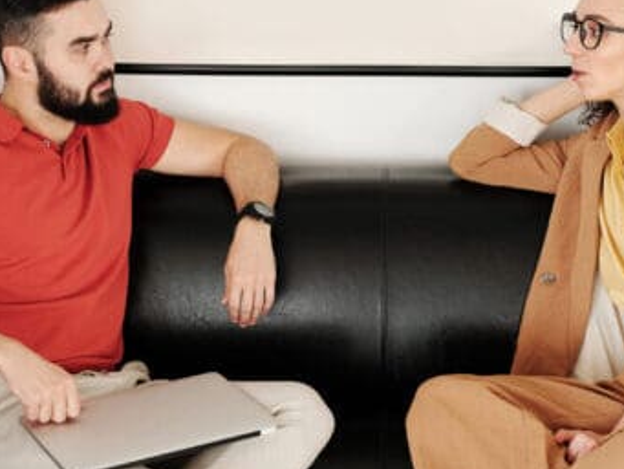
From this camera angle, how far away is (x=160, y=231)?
250 centimetres

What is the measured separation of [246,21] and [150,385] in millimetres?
772

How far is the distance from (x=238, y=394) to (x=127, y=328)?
0.36m

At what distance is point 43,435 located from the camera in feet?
6.79

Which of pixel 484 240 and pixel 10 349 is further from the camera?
pixel 484 240

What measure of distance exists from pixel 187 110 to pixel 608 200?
85cm

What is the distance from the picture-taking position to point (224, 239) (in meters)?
2.50

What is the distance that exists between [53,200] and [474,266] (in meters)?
0.72

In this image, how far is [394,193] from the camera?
2.53 metres

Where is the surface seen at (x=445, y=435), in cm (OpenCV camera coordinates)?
(20, 31, 218)

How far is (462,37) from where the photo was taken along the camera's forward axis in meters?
2.65

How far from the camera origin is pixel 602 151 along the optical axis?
2.35 metres

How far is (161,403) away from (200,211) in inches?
18.1

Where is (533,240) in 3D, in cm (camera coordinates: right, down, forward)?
(38, 1, 246)

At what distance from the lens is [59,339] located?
234 cm

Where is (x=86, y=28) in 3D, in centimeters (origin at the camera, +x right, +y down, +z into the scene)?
(-36, -33, 229)

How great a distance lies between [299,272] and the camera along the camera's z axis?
97.4 inches

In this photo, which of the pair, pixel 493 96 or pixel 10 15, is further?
pixel 493 96

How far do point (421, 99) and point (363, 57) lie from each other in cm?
14

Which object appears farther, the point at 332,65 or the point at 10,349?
the point at 332,65

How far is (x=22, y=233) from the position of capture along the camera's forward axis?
7.54ft
